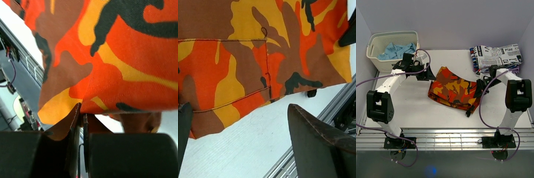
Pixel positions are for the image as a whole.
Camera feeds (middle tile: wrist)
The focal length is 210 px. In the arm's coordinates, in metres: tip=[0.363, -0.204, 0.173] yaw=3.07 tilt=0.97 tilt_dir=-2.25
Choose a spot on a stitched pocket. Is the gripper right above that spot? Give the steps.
Stitched pocket: pixel (218, 72)
Spot straight below the gripper: (192, 93)
Offset right in the picture ≈ 0.035 m
Offset up in the picture ≈ 0.019 m
Picture right, in the arm's axes = (cos(yaw), sin(yaw)) = (cos(3.07), sin(3.07)) = (-0.997, 0.072)
Picture up, in the arm's axes = (-sin(yaw), cos(yaw)) = (-0.072, -0.997)
Move = offset right · picture right + offset up · picture up = 0.035 · (-0.997, 0.072) + 0.019 · (-0.072, -0.997) = (-0.036, -0.016) m
New position = tip + move = (0.363, -0.204) + (-0.036, -0.016) = (0.327, -0.220) m
Length of the move = √((-0.036)² + (-0.016)²) = 0.039 m
Lined up (within 0.02 m)? 0.039 ≥ 0.02, so no
